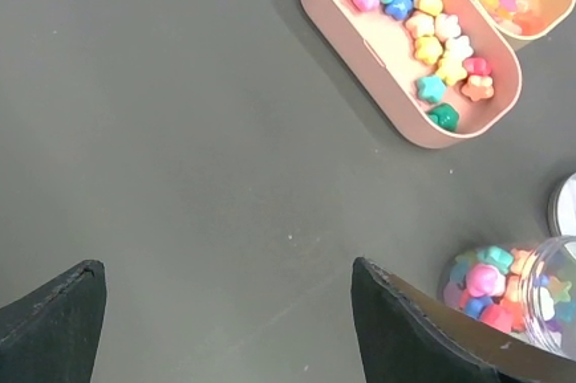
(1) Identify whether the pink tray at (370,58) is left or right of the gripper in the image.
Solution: Right, as far as I can tell.
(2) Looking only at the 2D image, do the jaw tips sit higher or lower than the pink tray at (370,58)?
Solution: In the 2D image, the jaw tips appear lower than the pink tray at (370,58).
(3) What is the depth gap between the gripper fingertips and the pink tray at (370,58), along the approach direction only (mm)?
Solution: 244 mm along the approach axis.
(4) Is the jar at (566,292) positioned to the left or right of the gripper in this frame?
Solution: Hmm, right.
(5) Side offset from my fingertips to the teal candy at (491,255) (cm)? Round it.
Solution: Looks like 20 cm to the right.
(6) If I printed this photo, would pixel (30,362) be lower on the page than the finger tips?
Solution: Yes.
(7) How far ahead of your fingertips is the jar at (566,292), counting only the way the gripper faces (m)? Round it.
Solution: The jar at (566,292) is 0.10 m ahead.
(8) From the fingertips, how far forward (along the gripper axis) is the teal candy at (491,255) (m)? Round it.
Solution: Close to 0.14 m.
